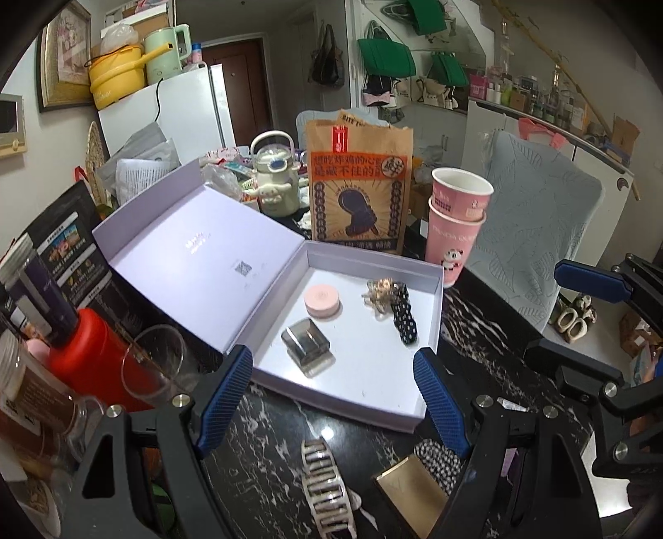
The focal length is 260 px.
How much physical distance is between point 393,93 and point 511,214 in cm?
151.4

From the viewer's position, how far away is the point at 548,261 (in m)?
0.597

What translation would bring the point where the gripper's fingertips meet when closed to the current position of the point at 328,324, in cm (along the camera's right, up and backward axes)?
(-0.2, -2.6, -21.8)

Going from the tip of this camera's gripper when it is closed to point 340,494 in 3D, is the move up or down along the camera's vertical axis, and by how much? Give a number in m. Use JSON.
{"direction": "down", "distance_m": 0.142}

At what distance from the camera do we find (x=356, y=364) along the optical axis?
0.994 feet

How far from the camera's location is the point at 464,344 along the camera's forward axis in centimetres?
31.0

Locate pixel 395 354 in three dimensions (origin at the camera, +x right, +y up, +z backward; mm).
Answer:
(83, -94, -309)

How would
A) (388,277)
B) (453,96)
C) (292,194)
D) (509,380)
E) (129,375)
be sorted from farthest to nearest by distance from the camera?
(453,96)
(292,194)
(388,277)
(509,380)
(129,375)

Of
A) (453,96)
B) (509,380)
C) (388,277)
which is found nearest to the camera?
(509,380)

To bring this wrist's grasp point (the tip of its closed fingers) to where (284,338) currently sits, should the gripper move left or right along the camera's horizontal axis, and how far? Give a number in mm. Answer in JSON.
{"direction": "left", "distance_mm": 55}

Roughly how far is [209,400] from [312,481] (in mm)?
163

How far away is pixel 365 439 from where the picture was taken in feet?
0.777

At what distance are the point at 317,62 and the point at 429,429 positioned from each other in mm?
2445

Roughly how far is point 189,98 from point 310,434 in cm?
105.0

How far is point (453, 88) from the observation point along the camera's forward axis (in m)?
1.747

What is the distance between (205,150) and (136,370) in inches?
34.95

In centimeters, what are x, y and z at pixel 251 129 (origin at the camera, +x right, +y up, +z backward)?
(-116.6, 222.7, -316.6)

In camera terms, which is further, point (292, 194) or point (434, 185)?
point (292, 194)

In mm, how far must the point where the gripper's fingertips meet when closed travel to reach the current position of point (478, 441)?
89

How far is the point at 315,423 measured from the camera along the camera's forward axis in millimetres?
254

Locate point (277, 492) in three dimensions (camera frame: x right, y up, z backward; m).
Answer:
(-0.056, -0.223, -0.194)

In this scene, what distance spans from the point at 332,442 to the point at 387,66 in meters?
2.008

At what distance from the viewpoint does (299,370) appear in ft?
0.985

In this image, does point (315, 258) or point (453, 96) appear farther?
point (453, 96)

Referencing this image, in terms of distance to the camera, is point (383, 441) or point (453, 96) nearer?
point (383, 441)

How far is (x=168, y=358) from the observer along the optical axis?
248 mm

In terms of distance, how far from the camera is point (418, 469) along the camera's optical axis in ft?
0.582
